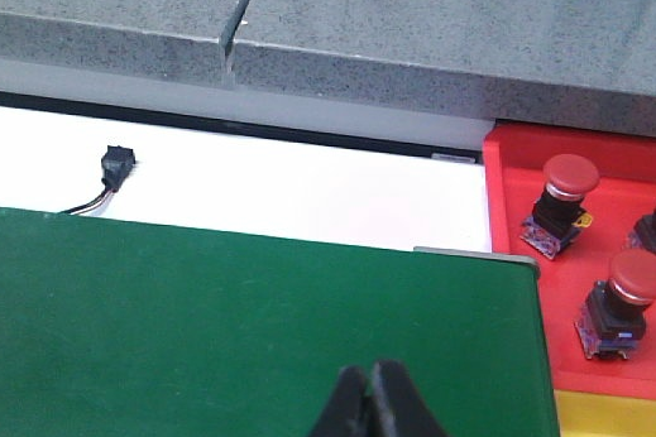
Which way should I jog the tool to line it up with the domed red button at (640, 273), left or right?
=> right
gripper pushed 20 in where it points... still short of the domed red button at (640, 273)?
=> No
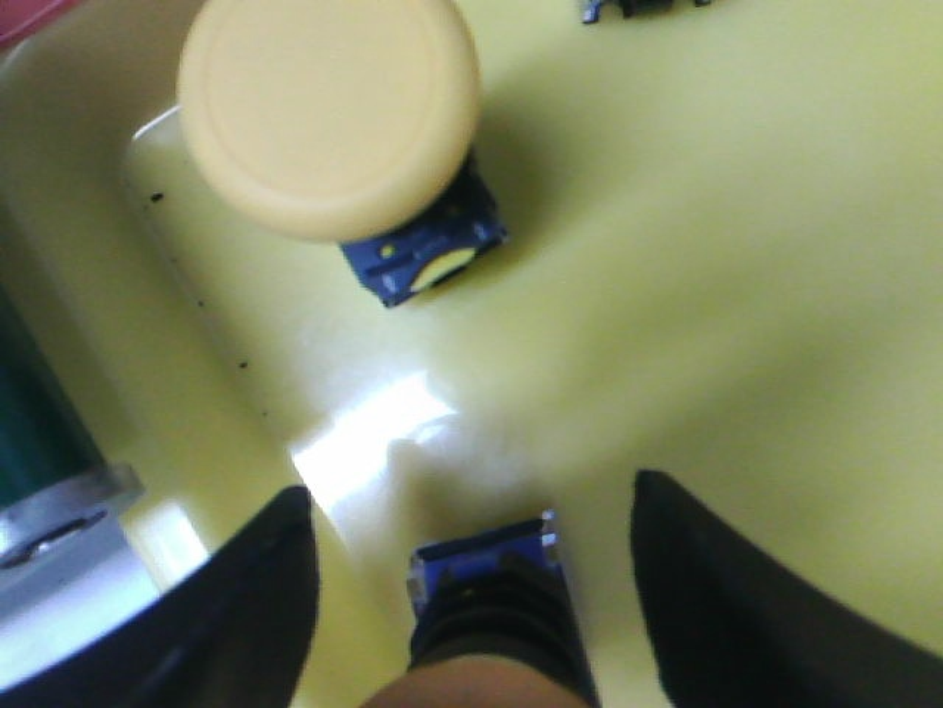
Which way should I jog the tool to line it up with the yellow button at (329, 111), left or right?
=> left
